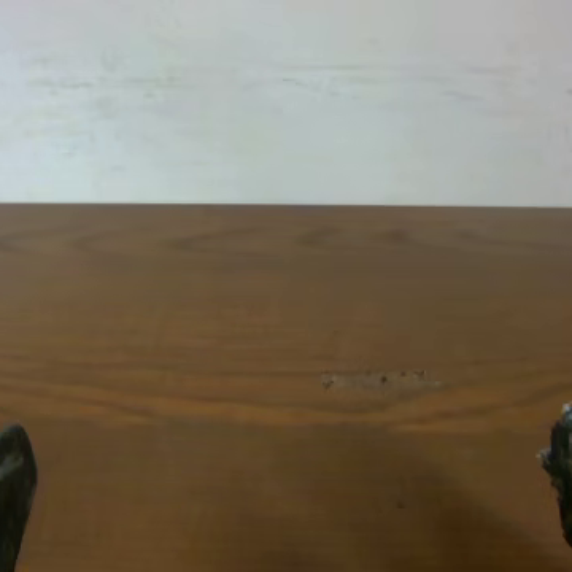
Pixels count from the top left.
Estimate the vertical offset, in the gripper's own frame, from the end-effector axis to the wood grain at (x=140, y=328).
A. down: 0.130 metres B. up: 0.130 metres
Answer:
A. down: 0.130 metres
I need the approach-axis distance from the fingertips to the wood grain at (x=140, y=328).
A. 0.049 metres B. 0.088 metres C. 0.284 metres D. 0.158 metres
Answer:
C. 0.284 metres
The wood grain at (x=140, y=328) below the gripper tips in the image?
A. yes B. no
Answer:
B. no
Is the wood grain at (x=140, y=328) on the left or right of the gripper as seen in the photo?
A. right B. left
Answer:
B. left
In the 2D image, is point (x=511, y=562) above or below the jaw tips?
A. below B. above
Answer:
A. below
